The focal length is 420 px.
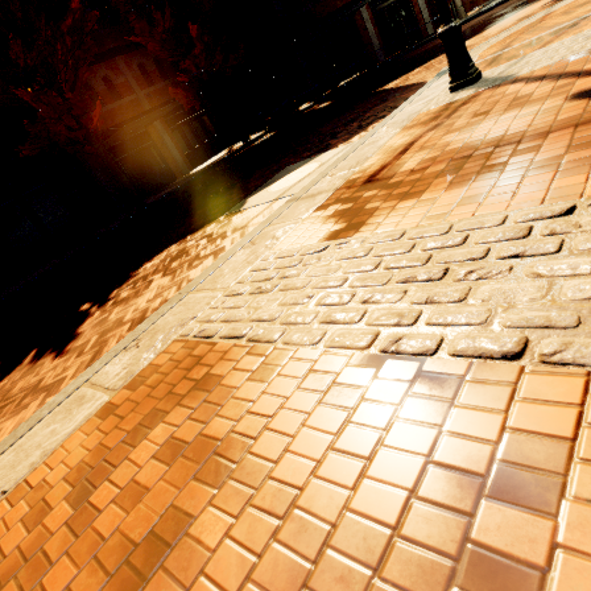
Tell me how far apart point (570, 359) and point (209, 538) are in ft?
4.75

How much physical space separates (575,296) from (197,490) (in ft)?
5.79

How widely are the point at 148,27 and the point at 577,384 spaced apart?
20.7 meters

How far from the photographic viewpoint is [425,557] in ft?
3.93

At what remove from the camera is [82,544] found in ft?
6.25

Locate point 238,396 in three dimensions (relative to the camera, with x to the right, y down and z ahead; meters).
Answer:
(-0.31, 0.54, 2.29)

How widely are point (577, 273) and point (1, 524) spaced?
3186 mm

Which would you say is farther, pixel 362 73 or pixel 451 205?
pixel 362 73

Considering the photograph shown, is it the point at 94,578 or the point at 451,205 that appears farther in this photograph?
the point at 451,205

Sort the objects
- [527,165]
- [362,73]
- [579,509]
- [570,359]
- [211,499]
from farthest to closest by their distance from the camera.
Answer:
[362,73] > [527,165] > [211,499] > [570,359] > [579,509]

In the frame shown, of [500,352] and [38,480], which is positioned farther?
[38,480]

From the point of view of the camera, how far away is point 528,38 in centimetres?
727

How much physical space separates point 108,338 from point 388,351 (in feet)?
12.3

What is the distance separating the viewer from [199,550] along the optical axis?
61.9 inches

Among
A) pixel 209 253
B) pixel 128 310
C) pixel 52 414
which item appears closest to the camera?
pixel 52 414

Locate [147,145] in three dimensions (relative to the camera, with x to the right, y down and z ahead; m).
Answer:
(-7.17, -7.21, 20.04)

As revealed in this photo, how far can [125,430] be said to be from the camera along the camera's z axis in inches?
101

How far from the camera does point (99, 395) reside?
3.14 meters

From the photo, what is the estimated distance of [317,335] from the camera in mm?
2385

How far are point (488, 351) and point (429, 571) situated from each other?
84cm

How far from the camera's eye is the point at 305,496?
155 cm

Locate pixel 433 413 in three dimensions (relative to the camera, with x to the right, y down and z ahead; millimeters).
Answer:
(511, 438, 1590)

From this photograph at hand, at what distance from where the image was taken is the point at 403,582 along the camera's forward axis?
46.0 inches
